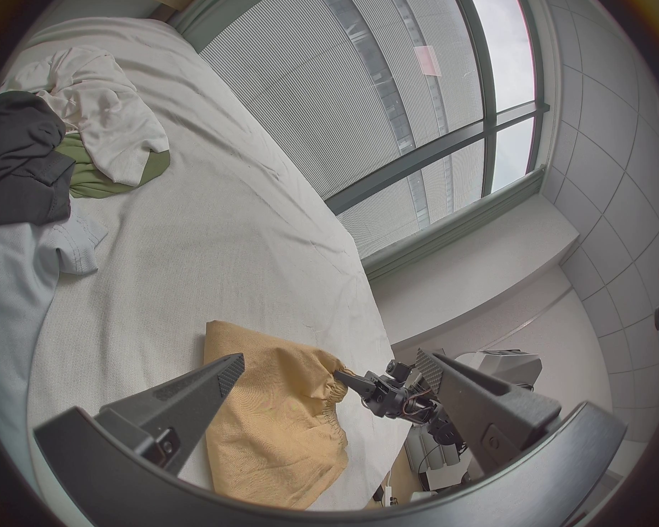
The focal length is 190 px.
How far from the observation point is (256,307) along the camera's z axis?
29.0 cm

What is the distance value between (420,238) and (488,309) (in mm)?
1261

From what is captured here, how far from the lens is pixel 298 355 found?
225mm

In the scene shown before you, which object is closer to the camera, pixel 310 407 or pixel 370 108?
pixel 310 407

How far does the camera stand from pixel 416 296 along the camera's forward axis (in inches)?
74.10

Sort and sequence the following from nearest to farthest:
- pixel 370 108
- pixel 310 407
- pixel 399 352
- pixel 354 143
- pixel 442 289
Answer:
pixel 310 407 → pixel 370 108 → pixel 354 143 → pixel 442 289 → pixel 399 352

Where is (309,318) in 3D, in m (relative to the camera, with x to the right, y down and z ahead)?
(-0.046, 0.127, 0.417)

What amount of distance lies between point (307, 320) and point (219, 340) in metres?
0.251

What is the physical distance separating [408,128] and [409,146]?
143mm

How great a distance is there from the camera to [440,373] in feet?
0.236

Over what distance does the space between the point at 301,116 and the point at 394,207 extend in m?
1.011

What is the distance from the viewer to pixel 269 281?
1.147 ft

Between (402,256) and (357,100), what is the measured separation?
1473 millimetres

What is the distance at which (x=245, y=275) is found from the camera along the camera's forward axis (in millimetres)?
300

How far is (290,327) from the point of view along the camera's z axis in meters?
0.345

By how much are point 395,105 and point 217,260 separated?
1377mm

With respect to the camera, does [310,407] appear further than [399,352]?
No

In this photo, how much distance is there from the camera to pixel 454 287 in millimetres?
1723

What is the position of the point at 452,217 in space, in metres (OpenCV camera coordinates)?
(1.230, -0.459, 1.616)

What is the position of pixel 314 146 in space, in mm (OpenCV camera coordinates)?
(-93, -764, 1080)

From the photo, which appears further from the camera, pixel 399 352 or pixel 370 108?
pixel 399 352

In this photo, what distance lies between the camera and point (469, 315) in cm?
172.9

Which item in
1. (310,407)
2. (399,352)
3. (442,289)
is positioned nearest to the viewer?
(310,407)
